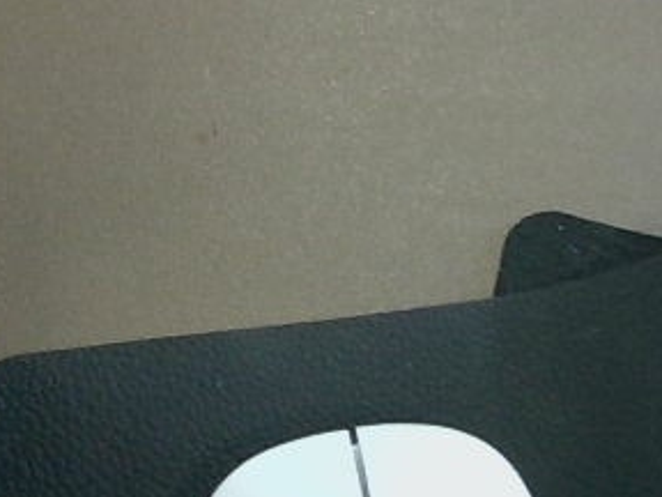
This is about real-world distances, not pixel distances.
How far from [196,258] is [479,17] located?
84 millimetres

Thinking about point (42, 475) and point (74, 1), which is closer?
point (42, 475)

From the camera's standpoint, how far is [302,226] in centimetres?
21.1

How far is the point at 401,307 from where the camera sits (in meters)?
0.205

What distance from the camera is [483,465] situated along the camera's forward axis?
172 millimetres

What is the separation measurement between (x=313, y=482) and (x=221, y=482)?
0.90 inches

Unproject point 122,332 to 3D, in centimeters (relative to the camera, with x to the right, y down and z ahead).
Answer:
(-3.8, 1.5, 19.9)

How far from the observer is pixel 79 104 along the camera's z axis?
0.715 ft

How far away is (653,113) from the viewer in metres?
0.229

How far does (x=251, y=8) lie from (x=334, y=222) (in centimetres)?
5.3

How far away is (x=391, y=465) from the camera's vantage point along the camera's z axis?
0.172m

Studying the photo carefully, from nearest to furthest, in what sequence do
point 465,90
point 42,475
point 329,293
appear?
point 42,475 → point 329,293 → point 465,90

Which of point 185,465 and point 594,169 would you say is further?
point 594,169

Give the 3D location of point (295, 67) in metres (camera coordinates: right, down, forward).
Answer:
(-0.007, -0.038, 0.226)

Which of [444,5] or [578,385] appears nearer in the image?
[578,385]

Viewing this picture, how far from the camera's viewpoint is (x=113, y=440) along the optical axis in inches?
7.40

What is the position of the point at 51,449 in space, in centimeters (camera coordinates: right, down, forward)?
(-4.8, 3.4, 18.7)

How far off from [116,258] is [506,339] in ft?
0.246

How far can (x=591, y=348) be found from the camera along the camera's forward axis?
19.4cm

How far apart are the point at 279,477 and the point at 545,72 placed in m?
0.111

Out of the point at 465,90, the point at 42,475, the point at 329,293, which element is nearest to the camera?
the point at 42,475

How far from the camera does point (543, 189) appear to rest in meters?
0.219
